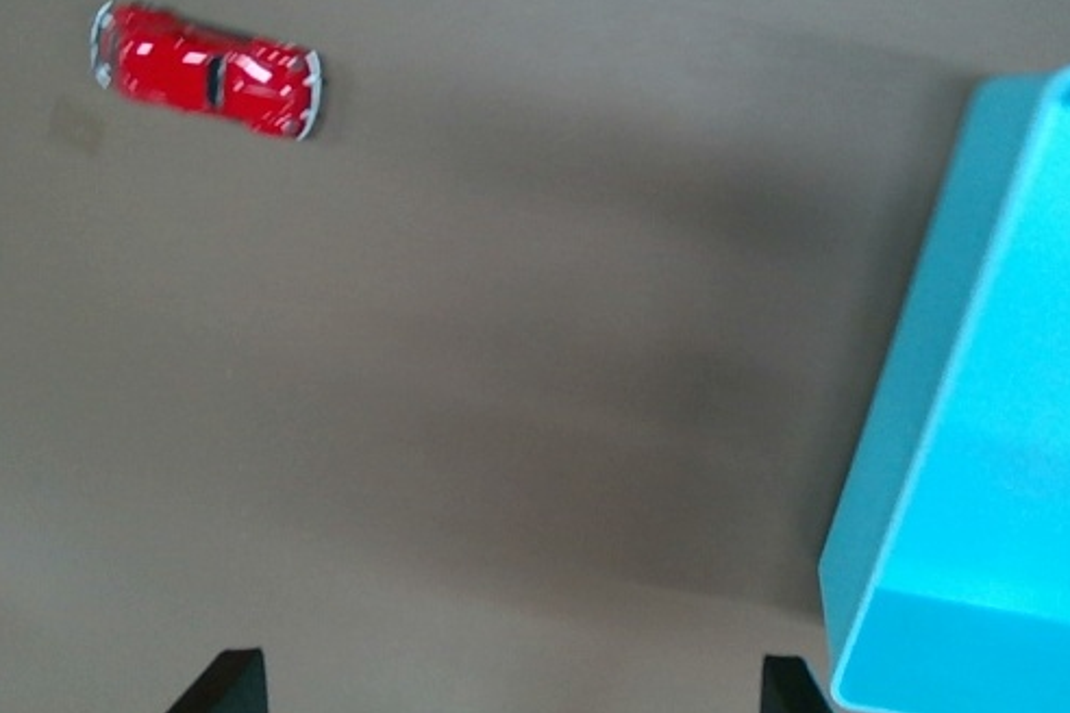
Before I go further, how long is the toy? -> 12.2 cm or so.
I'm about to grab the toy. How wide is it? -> Probably around 4.6 cm.
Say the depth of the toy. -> 40.5 cm, roughly.
